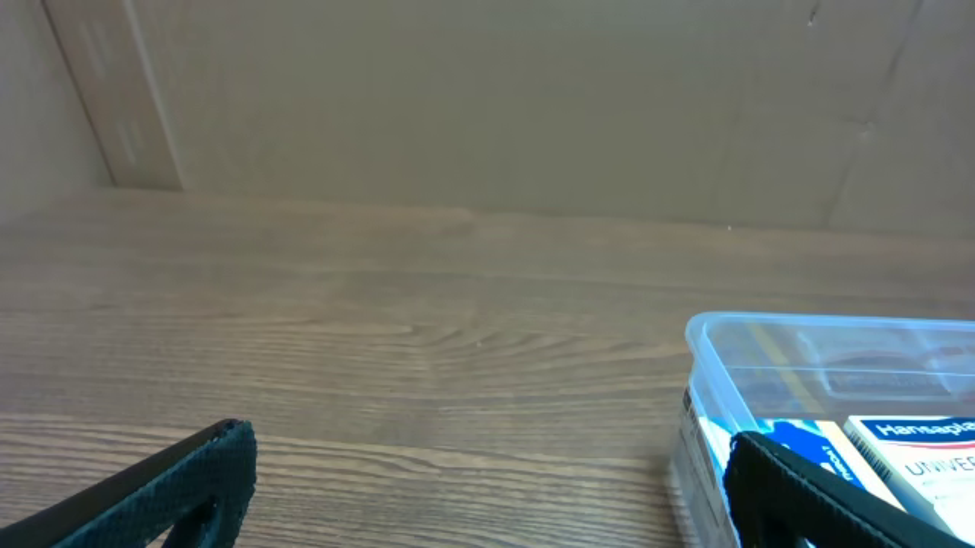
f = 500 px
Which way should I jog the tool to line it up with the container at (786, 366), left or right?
Right.
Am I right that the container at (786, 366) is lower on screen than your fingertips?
No.
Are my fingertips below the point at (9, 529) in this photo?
No.
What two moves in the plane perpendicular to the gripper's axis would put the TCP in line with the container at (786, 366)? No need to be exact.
17 centimeters right / 9 centimeters down.
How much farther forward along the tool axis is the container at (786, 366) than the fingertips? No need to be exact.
15 centimeters.
